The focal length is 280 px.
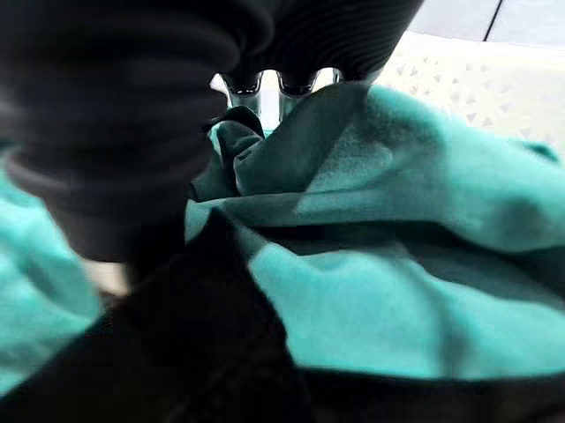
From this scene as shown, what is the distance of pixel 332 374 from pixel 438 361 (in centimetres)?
2.8

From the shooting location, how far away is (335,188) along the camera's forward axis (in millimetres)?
83

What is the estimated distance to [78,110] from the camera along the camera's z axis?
1.88 inches

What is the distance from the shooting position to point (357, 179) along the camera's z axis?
3.18 inches

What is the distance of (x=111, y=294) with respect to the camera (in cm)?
7.9

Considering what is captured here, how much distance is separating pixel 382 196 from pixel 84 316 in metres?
0.099

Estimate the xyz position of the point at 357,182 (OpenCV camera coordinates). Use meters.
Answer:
(0.025, -0.012, 0.081)

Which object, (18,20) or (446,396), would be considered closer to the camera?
(18,20)

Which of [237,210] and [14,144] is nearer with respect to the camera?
[14,144]

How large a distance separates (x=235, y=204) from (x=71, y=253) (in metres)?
0.051

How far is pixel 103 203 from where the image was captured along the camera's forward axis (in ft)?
0.198

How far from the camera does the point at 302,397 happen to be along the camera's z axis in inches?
2.20

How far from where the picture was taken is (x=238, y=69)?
0.087m

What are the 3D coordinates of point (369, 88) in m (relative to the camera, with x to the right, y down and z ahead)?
(0.031, -0.042, 0.085)

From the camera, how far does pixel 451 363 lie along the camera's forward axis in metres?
0.071

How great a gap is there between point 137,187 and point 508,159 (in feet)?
0.309
